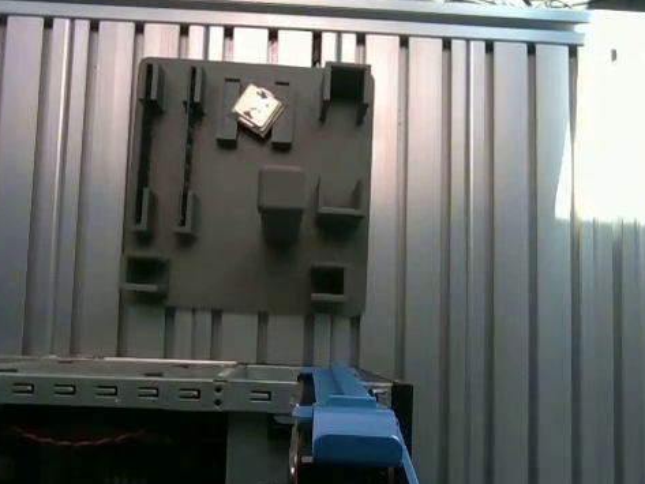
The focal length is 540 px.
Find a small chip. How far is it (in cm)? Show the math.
Pixel: (258, 108)
Edge pixels: (239, 97), (274, 120)
Span in pixels = √((274 - 239)² + (120 - 97)²) = 42 px
Physical span ≈ 3.6 cm
Depth = focal length · physical span / span in pixels = 540 · 3.6 / 42 = 46.3 cm
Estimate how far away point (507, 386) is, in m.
0.475
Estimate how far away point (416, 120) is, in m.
0.488
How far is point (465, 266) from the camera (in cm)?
48.1
